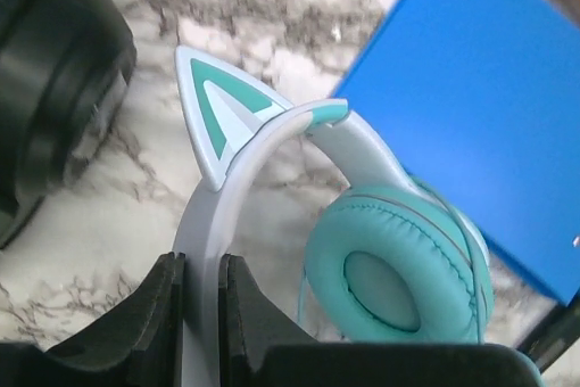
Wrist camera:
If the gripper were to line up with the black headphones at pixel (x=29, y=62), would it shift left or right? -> The answer is left.
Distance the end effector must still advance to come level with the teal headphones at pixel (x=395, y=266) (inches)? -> About 0.8in, forward only.
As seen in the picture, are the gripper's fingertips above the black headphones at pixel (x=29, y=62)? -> No.
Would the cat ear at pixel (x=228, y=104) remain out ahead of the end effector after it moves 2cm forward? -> Yes
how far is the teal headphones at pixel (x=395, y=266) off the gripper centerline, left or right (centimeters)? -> 7.8cm right or so.
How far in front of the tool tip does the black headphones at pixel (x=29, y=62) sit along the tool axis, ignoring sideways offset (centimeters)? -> 5.2cm ahead.
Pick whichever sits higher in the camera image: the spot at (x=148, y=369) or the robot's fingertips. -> The robot's fingertips are higher in the camera image.
